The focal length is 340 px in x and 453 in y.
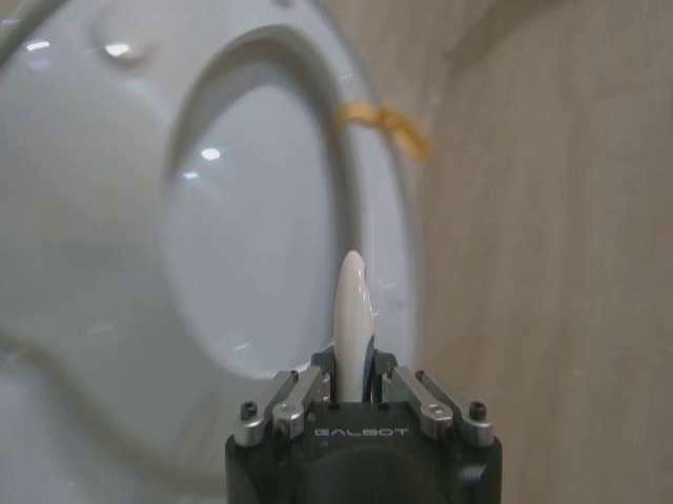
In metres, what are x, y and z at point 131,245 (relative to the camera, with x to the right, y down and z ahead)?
(-0.139, -0.007, 0.226)

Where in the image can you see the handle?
(352, 305)

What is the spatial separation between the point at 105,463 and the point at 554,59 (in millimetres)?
956

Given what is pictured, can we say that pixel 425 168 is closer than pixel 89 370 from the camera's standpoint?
No

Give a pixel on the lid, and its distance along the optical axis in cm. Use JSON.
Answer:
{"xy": [116, 221], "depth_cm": 22.1}

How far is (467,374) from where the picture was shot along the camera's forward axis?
25.20 inches

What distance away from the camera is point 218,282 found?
326mm

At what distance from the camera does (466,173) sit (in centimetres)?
83.2

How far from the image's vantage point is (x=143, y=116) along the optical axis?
23.7 cm

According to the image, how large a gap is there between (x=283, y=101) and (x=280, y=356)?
223 millimetres

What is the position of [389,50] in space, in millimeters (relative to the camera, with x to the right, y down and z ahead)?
(134, -422, 916)

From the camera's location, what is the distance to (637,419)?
1.458 ft

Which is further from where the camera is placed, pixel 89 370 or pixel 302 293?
pixel 302 293

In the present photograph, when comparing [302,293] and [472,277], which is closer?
[302,293]

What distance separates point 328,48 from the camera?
1.419ft

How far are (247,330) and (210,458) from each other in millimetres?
100

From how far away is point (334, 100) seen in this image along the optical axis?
0.434 metres

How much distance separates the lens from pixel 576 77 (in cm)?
71.1

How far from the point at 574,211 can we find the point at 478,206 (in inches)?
7.70
